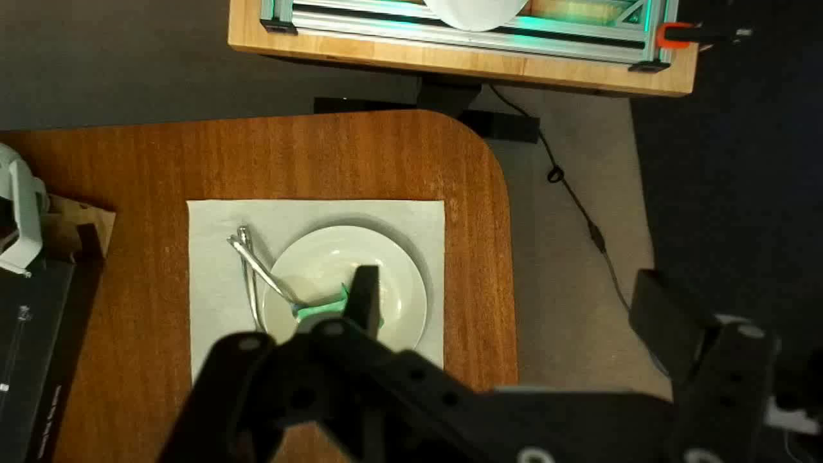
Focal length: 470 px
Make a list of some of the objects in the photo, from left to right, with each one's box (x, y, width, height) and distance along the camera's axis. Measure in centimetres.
white plastic device: [0, 143, 49, 134]; 60.8 cm
cardboard box: [0, 195, 115, 268]; 58.4 cm
white paper sheet: [188, 200, 257, 180]; 65.4 cm
silver fork: [227, 235, 79, 83]; 63.8 cm
aluminum frame: [260, 0, 418, 64]; 61.5 cm
white plate: [262, 226, 166, 124]; 64.5 cm
orange black clamp: [656, 23, 96, 26]; 59.9 cm

